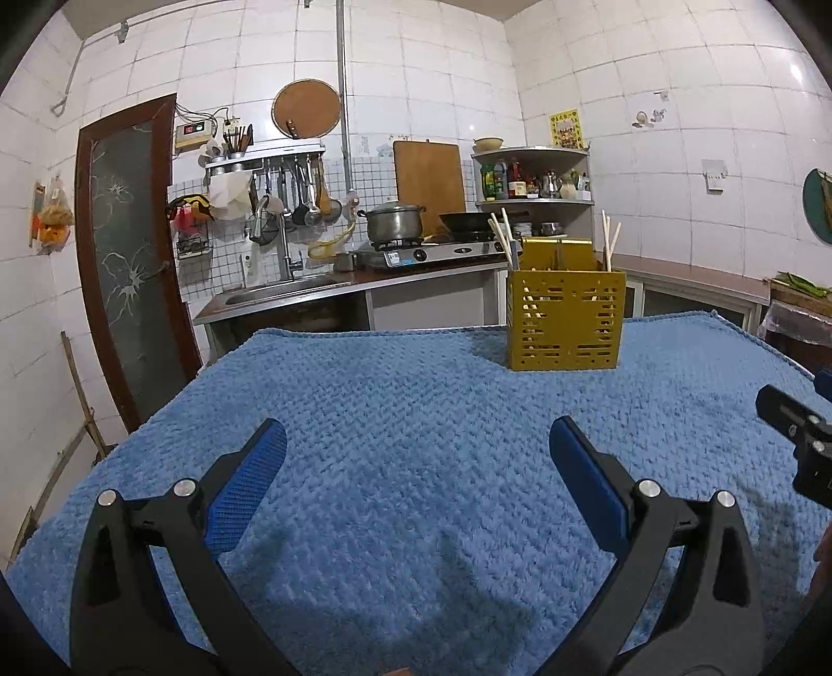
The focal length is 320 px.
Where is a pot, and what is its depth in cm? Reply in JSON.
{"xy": [393, 223], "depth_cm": 127.2}
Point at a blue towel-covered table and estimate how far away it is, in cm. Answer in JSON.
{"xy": [394, 416], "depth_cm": 31.8}
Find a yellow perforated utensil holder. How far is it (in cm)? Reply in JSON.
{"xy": [566, 323], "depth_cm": 36.1}
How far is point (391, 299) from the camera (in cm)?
119.3
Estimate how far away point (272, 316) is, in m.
1.039
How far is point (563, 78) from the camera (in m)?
1.442
